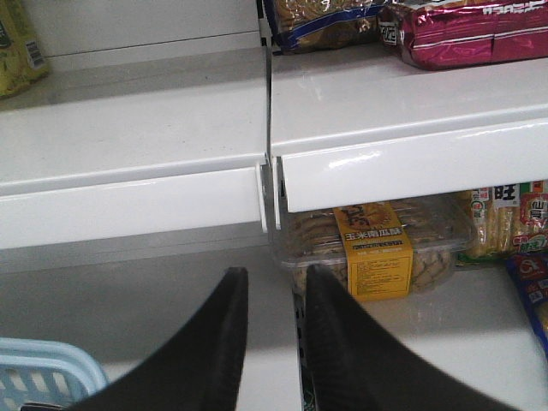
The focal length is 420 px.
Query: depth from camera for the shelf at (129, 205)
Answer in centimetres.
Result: Roughly 22.2 cm
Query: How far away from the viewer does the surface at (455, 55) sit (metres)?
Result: Roughly 0.275 m
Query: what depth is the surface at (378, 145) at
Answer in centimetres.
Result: Roughly 20.0 cm
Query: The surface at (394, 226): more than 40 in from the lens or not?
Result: No
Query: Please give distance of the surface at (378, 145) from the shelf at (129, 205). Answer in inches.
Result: Roughly 5.1 in
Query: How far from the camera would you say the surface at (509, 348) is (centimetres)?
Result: Roughly 44.7 cm
